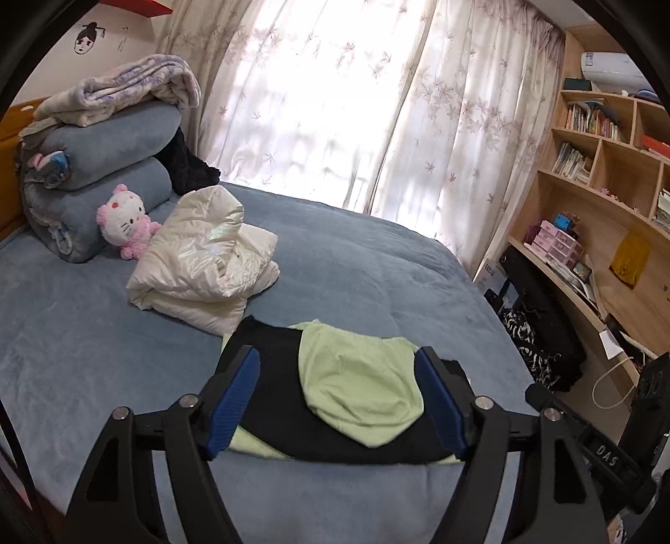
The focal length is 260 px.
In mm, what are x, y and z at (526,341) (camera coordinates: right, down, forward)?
(875, 265, 902)

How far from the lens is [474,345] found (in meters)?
0.691

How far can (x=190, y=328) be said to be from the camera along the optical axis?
0.469 metres

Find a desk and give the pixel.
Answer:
[586,209]

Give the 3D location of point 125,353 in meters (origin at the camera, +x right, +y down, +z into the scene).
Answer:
(-0.385, 0.132, 0.350)

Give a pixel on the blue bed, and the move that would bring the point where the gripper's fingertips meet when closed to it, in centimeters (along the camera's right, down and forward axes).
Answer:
(377,272), offset (15.4, -7.0, 75.2)

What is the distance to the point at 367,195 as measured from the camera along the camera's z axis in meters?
1.377

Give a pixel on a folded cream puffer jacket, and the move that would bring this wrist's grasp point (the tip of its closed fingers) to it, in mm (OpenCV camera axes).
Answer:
[205, 268], offset (-241, -62, 316)

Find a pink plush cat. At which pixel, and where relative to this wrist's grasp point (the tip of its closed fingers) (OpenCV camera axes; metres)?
[124, 222], offset (-0.581, -0.203, 0.397)

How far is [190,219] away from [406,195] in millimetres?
1177

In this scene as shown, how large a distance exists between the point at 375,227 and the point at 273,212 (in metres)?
0.509

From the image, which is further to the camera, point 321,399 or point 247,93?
point 247,93

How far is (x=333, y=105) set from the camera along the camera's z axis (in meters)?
1.111

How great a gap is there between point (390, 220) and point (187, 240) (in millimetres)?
1198

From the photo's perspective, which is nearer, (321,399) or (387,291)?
(321,399)

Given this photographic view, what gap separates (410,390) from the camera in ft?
1.623

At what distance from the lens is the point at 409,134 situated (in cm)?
115.0

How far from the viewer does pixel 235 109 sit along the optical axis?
3.590 feet

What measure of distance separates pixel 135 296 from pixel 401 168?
131.9 cm

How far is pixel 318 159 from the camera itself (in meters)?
1.293

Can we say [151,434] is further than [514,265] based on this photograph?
No
